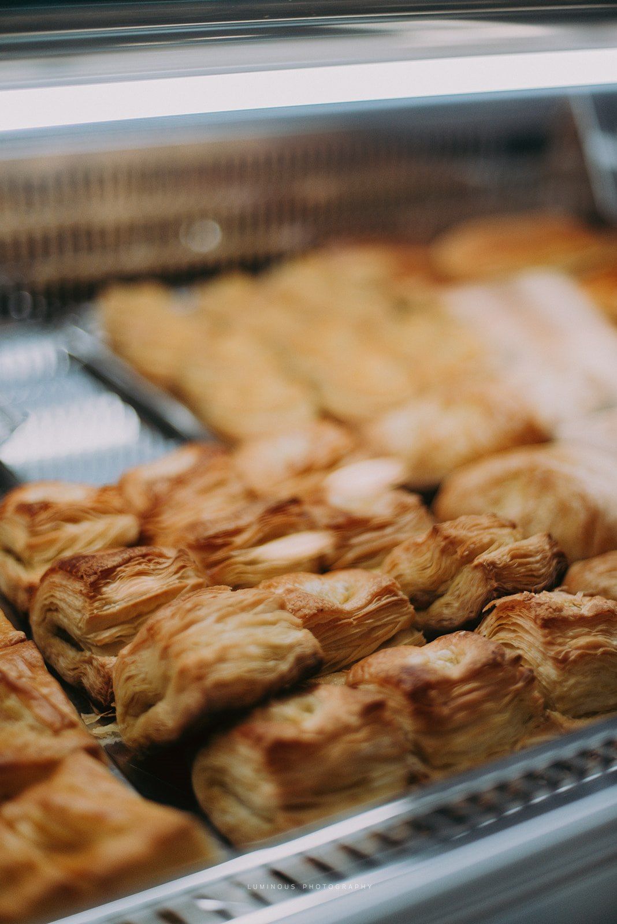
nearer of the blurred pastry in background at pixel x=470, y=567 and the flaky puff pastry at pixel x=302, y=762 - The flaky puff pastry.
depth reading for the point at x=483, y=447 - 751mm.
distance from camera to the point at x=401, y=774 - 492mm.
